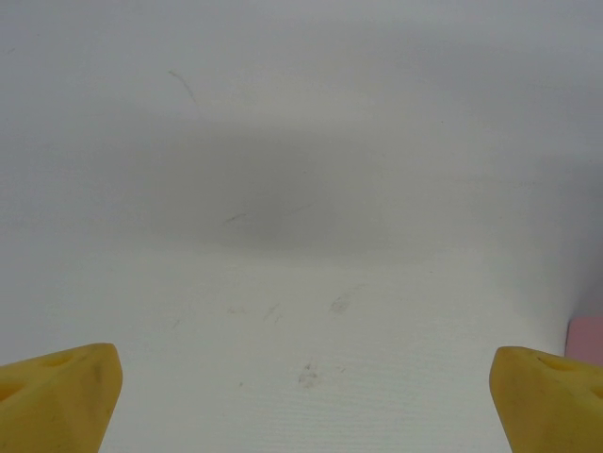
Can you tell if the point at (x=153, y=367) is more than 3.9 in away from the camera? yes
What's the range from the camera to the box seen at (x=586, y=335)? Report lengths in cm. 26.1
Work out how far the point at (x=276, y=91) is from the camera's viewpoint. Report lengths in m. 0.315
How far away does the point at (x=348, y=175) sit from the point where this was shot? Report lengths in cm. 29.3
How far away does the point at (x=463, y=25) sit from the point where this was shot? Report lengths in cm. 34.6
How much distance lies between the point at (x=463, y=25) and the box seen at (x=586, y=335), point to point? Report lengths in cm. 28.4
